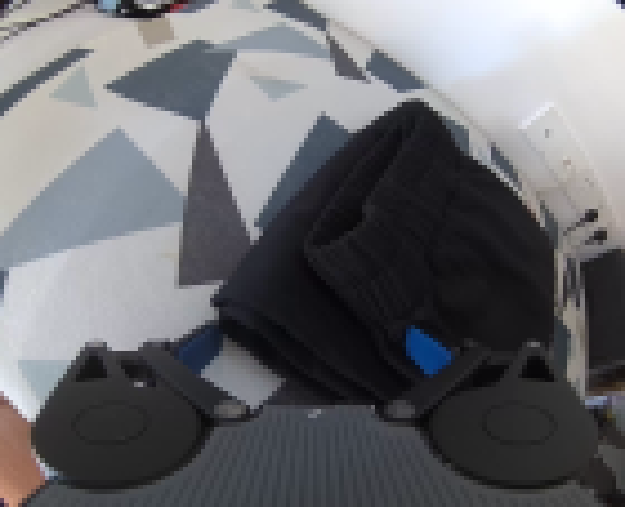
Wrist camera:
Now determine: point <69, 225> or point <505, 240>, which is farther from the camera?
Point <505, 240>.
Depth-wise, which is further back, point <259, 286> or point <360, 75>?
Point <360, 75>.
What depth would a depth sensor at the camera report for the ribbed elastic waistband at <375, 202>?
Around 6.9 inches.
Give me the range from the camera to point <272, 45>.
Around 11.1 inches.
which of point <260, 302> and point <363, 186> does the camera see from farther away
Point <363, 186>.
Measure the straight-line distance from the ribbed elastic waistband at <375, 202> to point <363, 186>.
Around 0.6 inches.
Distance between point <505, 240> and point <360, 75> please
Around 10.9 inches.
